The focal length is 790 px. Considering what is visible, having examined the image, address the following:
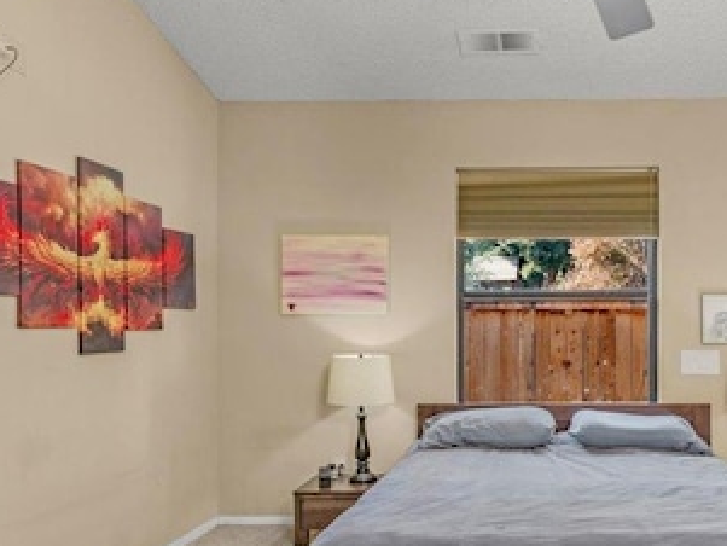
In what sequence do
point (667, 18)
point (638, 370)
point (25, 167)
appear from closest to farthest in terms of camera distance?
point (25, 167) → point (667, 18) → point (638, 370)

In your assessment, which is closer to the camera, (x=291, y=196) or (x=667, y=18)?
(x=667, y=18)

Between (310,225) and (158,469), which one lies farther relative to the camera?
(310,225)

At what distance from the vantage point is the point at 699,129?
4.65 metres

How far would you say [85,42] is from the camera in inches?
145

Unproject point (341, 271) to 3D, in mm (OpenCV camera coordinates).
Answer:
(-119, 2, 4862)

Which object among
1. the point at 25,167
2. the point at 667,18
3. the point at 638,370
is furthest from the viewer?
the point at 638,370

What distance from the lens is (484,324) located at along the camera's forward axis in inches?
193

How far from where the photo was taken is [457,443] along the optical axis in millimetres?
4137

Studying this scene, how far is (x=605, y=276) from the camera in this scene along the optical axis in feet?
15.9

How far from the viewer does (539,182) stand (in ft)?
15.8

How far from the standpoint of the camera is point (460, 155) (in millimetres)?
4848

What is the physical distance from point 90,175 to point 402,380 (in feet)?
7.04

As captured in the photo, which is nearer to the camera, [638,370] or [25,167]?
[25,167]

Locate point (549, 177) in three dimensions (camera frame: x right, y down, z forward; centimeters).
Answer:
(115, -58, 480)

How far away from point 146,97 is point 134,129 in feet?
0.73

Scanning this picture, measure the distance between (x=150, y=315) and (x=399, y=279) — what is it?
150cm

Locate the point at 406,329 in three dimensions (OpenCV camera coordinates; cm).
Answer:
(28, 36, 481)

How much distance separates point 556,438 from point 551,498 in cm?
151

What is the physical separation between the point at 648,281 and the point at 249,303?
2475mm

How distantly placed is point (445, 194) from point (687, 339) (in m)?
1.70

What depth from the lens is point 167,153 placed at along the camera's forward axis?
4.40 m

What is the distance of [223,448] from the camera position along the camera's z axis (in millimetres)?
4901
